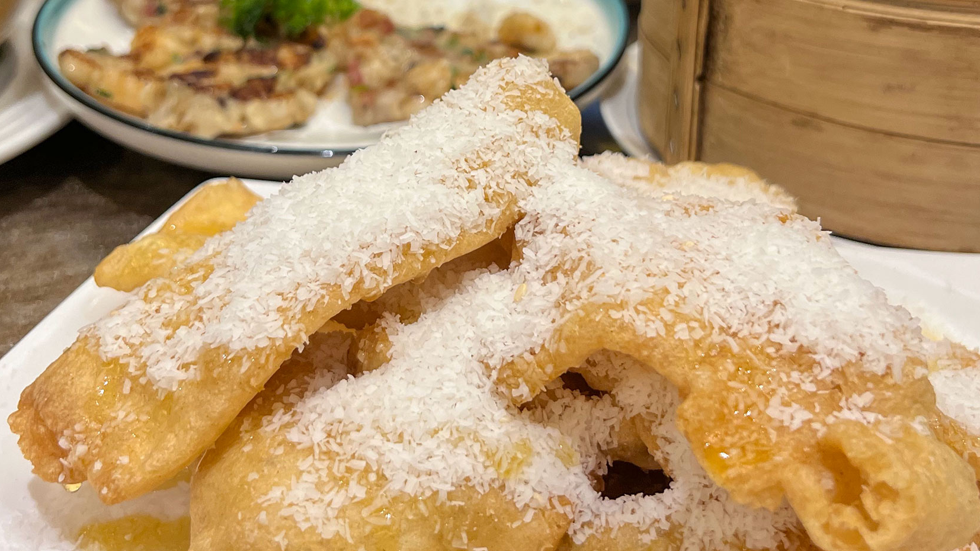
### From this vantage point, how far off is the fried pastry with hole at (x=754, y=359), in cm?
In this image, the depth of the fried pastry with hole at (x=754, y=359) is roughly 15.5 cm.

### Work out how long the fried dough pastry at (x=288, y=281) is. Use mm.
The physical length of the fried dough pastry at (x=288, y=281) comes to roughly 110 mm.

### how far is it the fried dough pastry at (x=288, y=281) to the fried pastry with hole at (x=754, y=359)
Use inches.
The fried dough pastry at (x=288, y=281) and the fried pastry with hole at (x=754, y=359) are 3.0 in apart.

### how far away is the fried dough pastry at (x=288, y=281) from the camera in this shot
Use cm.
The fried dough pastry at (x=288, y=281) sits 17.2 cm from the camera.

